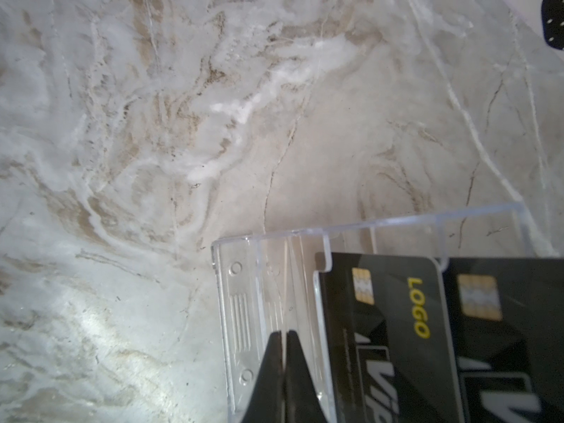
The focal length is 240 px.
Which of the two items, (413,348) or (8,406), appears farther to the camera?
(8,406)

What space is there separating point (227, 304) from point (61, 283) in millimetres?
102

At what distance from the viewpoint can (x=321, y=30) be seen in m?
0.17

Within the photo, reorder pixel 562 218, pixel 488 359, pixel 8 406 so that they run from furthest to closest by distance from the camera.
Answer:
pixel 562 218 → pixel 8 406 → pixel 488 359

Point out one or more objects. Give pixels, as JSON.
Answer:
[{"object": "clear stand", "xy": [239, 292]}]

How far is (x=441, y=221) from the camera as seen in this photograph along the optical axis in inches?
6.28

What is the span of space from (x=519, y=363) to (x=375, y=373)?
39mm

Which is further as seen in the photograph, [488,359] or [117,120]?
[117,120]

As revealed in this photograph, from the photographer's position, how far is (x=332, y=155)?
6.28 inches

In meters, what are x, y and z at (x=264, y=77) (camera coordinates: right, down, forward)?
(-0.012, -0.085, 0.161)

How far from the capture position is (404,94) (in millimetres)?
165

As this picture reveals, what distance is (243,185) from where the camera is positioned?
0.511 ft

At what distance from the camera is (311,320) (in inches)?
5.96

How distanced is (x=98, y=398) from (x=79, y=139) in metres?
0.15

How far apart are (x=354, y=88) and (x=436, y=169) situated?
0.253 feet

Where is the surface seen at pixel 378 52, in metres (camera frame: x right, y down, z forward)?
(0.068, -0.105, 0.166)

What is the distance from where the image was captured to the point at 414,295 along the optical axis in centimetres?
6.6

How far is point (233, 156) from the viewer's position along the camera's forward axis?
0.16m
